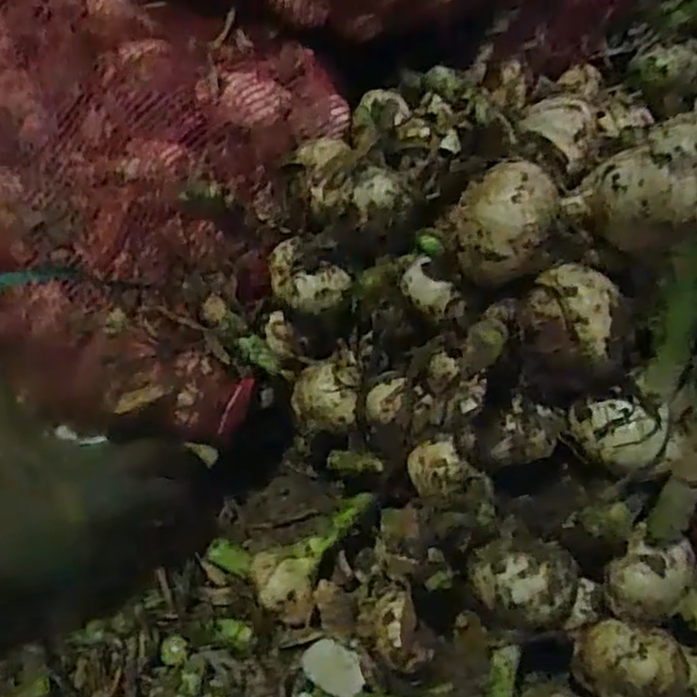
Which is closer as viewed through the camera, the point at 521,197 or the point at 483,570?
the point at 521,197

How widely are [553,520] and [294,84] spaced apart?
13.19 inches

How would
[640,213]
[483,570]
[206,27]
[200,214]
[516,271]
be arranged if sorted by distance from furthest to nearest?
1. [206,27]
2. [200,214]
3. [483,570]
4. [516,271]
5. [640,213]

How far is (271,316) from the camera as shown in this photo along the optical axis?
1.684 ft

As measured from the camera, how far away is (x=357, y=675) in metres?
0.458

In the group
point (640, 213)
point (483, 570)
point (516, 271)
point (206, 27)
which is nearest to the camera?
point (640, 213)

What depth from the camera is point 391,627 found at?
46.6 cm

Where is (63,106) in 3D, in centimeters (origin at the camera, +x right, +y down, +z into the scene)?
(-19.5, -16.5, 50.9)

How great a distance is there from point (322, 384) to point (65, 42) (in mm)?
294

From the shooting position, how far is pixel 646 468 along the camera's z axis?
331mm

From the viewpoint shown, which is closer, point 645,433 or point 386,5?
point 645,433

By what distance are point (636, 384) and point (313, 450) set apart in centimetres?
29.3

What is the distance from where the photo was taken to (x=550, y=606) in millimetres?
366

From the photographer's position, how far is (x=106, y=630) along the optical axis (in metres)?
0.466

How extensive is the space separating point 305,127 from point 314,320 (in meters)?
0.138

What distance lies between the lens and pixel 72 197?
0.487m

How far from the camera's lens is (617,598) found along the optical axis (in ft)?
1.166

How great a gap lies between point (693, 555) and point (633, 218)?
0.170 meters

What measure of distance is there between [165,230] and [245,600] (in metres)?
0.254

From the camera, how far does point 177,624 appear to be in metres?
0.471

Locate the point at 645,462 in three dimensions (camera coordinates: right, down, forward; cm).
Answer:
(13.5, 5.2, 33.0)

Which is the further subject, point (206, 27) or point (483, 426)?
point (206, 27)

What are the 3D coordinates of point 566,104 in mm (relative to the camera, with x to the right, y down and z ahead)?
(111, -124, 381)
